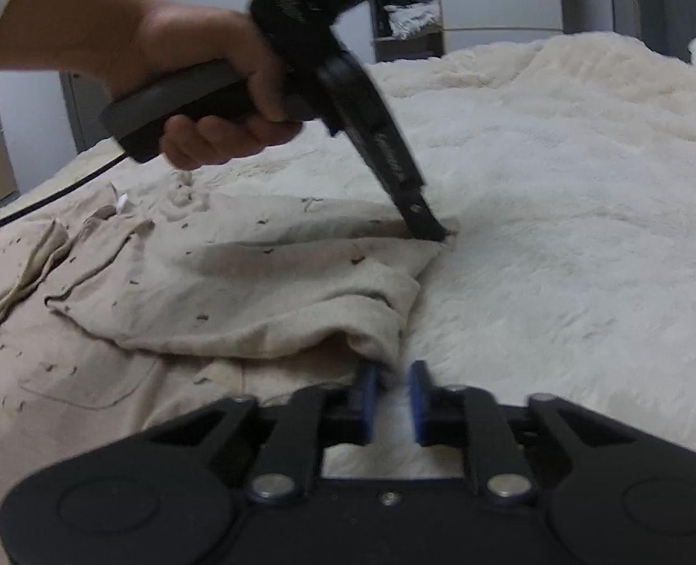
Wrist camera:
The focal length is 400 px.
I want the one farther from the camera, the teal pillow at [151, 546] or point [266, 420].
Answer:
I can't tell, because I don't see any teal pillow.
Locate the fluffy white blanket and estimate the distance from the camera (cm).
Answer:
[598, 245], 20.1 cm
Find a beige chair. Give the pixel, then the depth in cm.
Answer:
The camera can't see the beige chair from here.
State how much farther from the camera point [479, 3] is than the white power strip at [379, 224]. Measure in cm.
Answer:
I can't answer that: there isn't a white power strip in the photo.
Find the beige garment and give the pixel.
Answer:
[251, 293]
